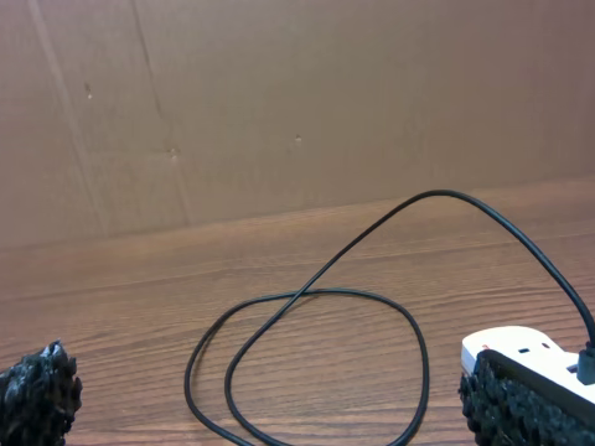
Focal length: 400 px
the depth at point (229, 265) (mm)? Roughly is fine. Spell it out.

five hundred thirteen millimetres

Which of these is closer to the viewer: point (531, 179) or point (331, 26)?

point (331, 26)

Depth check: is point (515, 104) in front of point (203, 382) from the camera's point of view? Answer yes or no.

no

Does point (223, 406) sit beyond the 100 millimetres mark from the camera? Answer yes or no.

yes

What distance separates point (513, 418) from the camera (mm)? Roughly is fine. Spell it out.

eighty-one millimetres

